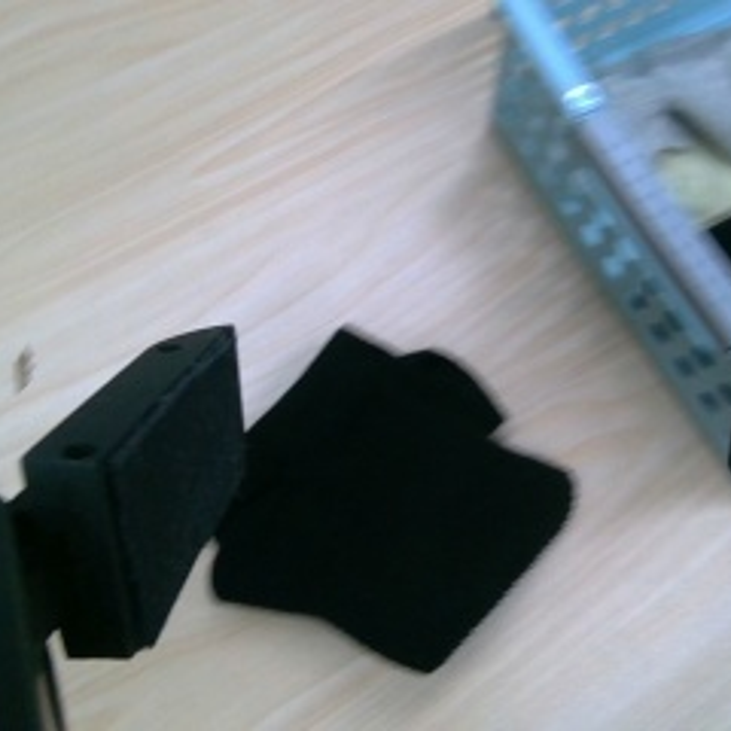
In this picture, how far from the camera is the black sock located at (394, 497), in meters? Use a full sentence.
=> From where the picture was taken, the black sock located at (394, 497) is about 0.237 m away.
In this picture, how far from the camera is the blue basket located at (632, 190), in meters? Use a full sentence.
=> From where the picture was taken, the blue basket located at (632, 190) is about 0.188 m away.
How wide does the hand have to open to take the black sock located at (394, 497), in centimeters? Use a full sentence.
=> To fit around the black sock located at (394, 497), the fingers should spread 10.5 cm.
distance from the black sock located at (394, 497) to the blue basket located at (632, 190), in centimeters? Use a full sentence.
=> The segment joining the black sock located at (394, 497) and the blue basket located at (632, 190) has a length of 13.0 cm.
